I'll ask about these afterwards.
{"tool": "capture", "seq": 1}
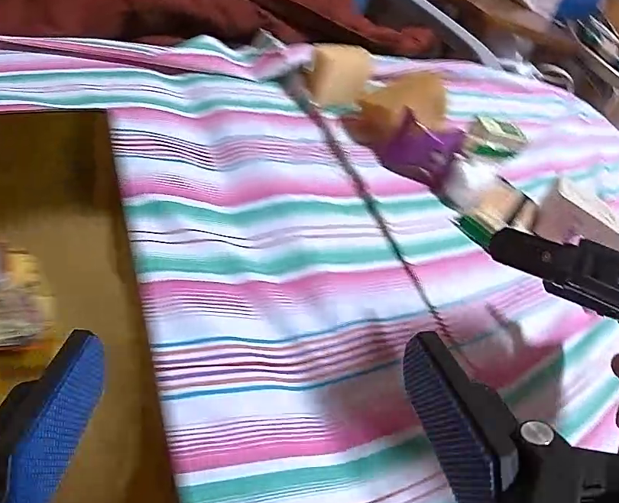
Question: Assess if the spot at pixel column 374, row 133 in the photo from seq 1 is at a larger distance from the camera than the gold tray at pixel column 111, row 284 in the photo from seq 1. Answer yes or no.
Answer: yes

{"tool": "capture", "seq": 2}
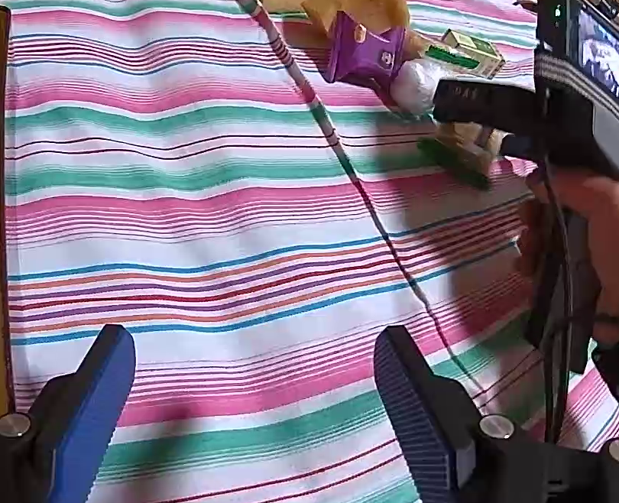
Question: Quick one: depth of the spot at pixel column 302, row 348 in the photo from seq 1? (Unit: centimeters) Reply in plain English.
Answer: The camera sees the spot at pixel column 302, row 348 in the photo from seq 1 at a depth of 26.2 cm.

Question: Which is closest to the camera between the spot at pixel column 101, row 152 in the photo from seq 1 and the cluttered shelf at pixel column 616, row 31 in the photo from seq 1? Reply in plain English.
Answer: Between the spot at pixel column 101, row 152 in the photo from seq 1 and the cluttered shelf at pixel column 616, row 31 in the photo from seq 1, the one that comes first in depth is the spot at pixel column 101, row 152 in the photo from seq 1.

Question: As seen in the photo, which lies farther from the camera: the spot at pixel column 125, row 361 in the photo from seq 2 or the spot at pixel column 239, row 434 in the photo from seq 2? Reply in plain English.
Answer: Comparing how far the spot at pixel column 125, row 361 in the photo from seq 2 and the spot at pixel column 239, row 434 in the photo from seq 2 are from the camera, the farther is the spot at pixel column 239, row 434 in the photo from seq 2.

